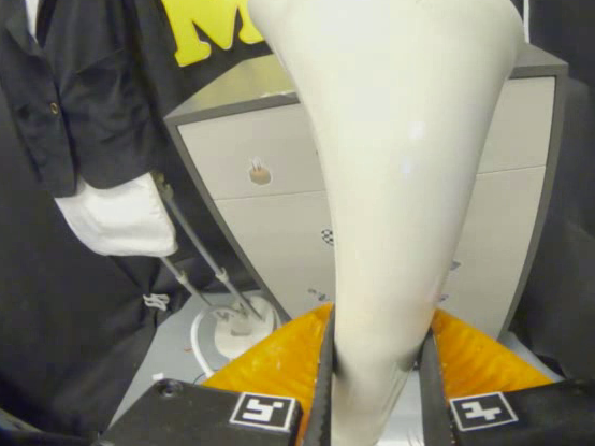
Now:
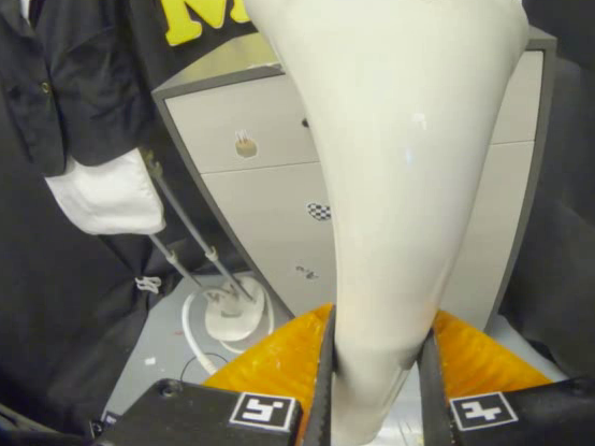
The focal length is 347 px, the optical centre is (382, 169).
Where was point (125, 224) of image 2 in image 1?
[136, 246]
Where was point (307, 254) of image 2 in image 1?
[319, 276]
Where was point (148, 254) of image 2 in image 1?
[157, 272]
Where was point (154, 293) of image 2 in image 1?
[162, 310]
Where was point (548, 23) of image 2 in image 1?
[557, 43]
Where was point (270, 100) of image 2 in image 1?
[282, 127]
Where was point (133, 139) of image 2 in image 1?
[145, 163]
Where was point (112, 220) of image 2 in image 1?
[123, 242]
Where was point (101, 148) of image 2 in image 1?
[112, 172]
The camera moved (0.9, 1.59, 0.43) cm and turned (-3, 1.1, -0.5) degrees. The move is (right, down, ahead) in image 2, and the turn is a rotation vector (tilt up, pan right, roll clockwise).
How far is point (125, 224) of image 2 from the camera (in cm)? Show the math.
Match in image 1: (136, 246)
Lens distortion: too large to triangulate
Depth ~ 52.3 cm
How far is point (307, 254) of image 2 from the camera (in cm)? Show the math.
Match in image 1: (319, 276)
Lens distortion: too large to triangulate
Depth ~ 60.0 cm
